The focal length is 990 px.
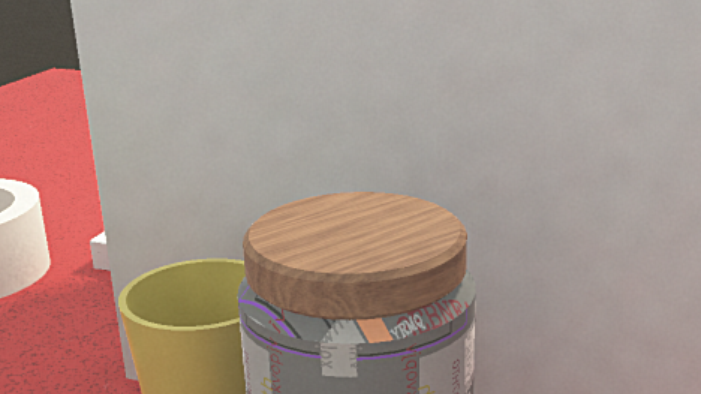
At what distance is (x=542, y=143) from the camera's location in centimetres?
39.3

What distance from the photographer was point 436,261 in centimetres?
28.9

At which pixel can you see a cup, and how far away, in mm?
[193, 382], 377 mm

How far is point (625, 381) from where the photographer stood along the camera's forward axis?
414mm

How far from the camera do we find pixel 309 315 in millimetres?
288

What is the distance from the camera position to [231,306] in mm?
429

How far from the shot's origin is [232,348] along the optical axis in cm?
37.5

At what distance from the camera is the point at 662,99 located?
14.58 inches

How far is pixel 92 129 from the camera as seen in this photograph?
18.62 inches

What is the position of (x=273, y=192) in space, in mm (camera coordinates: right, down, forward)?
(-35, -2, 447)

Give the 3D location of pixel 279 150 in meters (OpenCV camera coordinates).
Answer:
(-0.032, -0.020, 0.438)
